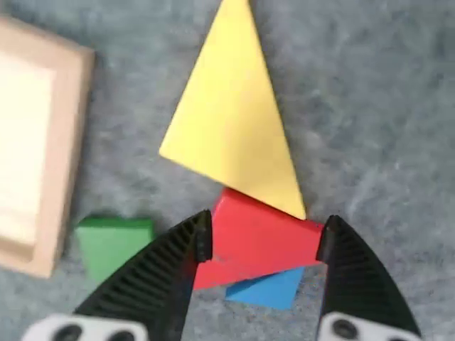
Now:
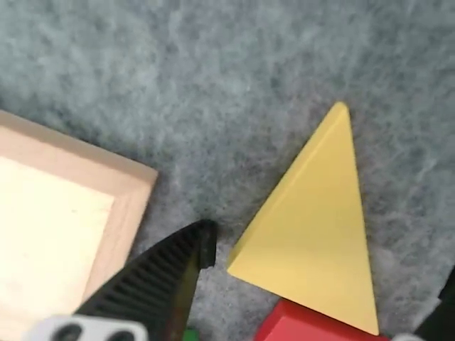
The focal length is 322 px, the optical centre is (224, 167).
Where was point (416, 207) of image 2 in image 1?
[336, 84]
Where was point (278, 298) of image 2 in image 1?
[221, 187]
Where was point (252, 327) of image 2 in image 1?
hidden
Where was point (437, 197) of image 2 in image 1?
[355, 73]
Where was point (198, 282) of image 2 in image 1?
[147, 171]
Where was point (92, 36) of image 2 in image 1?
out of view
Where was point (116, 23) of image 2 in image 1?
out of view
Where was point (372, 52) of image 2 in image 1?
out of view
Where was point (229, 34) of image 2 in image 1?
out of view
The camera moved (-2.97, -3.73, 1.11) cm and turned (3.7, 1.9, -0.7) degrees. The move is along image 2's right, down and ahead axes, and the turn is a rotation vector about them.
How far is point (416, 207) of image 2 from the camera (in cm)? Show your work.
Match in image 1: (336, 84)
Lens distortion: small
With the camera's turn undone = (336, 84) rotated by (-3.7, -1.9, 0.7) degrees = (324, 108)
Shift in y = 108 - 207 = -99 px
Pixels from centre = 108 - 167 = -59 px
Depth = (focal length · move down - pixels from centre · move ahead) / shift = (322 · (-3.73) - (-59) · 1.11) / (-99) = (-1201.06 - (-65.49)) / (-99) = -1135.57 / (-99) = 11.5 cm
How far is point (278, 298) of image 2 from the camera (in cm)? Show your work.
Match in image 1: (221, 187)
Lens distortion: small
With the camera's turn undone = (221, 187) rotated by (-3.7, -1.9, 0.7) degrees = (210, 208)
Shift in y = 208 - 298 = -90 px
Pixels from centre = 208 - 167 = 41 px
Depth = (focal length · move down - pixels from centre · move ahead) / shift = (322 · (-3.73) - 41 · 1.11) / (-90) = (-1201.06 - 45.51) / (-90) = -1246.57 / (-90) = 13.9 cm
